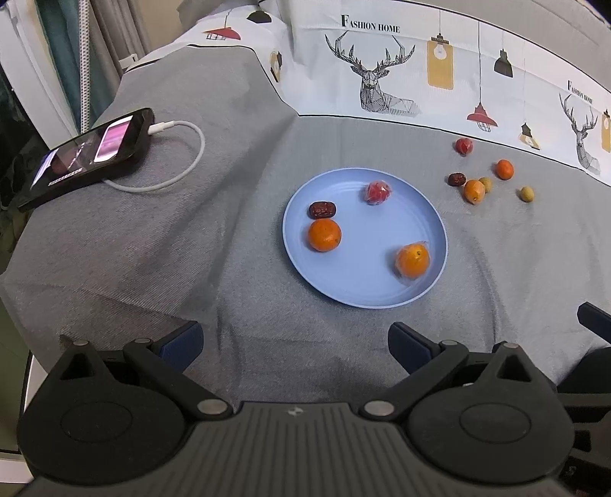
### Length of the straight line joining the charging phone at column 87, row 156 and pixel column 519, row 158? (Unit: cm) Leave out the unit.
69.5

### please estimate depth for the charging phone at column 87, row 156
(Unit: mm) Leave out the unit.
186

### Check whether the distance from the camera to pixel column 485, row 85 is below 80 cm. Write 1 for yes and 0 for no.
1

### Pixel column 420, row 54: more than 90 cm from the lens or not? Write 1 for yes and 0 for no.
0

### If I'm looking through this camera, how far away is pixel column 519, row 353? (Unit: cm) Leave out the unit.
7.5

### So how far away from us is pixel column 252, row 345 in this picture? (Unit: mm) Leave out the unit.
273

